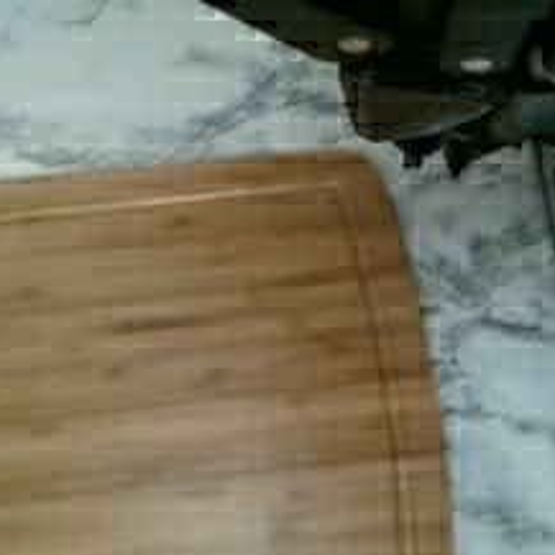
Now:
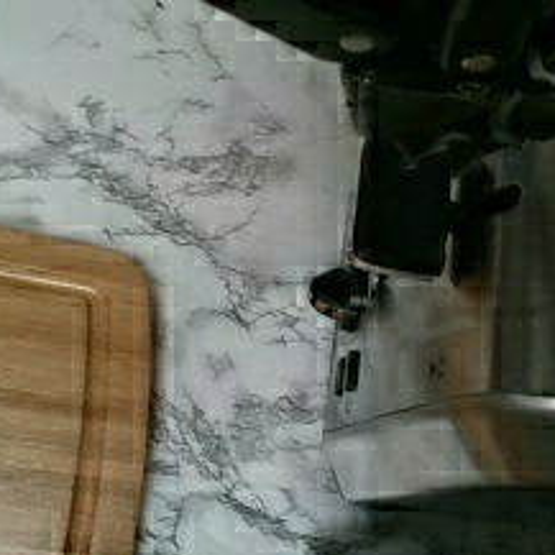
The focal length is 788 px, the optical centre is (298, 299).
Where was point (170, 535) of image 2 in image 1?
[451, 358]
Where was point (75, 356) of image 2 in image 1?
[339, 237]
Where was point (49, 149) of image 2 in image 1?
[259, 91]
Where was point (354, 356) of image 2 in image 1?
out of view
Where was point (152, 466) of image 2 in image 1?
[420, 310]
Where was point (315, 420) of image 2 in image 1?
[541, 240]
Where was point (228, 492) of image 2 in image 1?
[487, 314]
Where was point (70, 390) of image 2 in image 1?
[343, 262]
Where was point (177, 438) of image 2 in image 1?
[433, 284]
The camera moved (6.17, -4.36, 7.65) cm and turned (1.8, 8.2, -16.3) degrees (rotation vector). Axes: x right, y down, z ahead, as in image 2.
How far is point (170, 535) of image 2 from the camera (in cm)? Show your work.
Same point in image 1: (451, 358)
Lens distortion: small
Without the rotation = (451, 358) rotated by (-1.8, -8.2, 16.3) degrees = (312, 406)
Parallax in x = 312 - 170 = 142 px
Pixels from centre = 312 - 298 = 14 px
Depth = (focal length * move right - pixels from centre * move ahead) / parallax = (788 * 6.17 - 14 * 7.65) / 142 = (4861.96 - 107.1) / 142 = 4754.86 / 142 = 33.5 cm
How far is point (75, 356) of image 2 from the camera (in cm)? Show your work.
Same point in image 1: (339, 237)
Lens distortion: small
Without the rotation = (339, 237) rotated by (-1.8, -8.2, 16.3) degrees = (240, 260)
Parallax in x = 240 - 75 = 165 px
Pixels from centre = 240 - 298 = -58 px
Depth = (focal length * move right - pixels from centre * move ahead) / parallax = (788 * 6.17 - (-58) * 7.65) / 165 = (4861.96 - (-443.7)) / 165 = 5305.66 / 165 = 32.2 cm
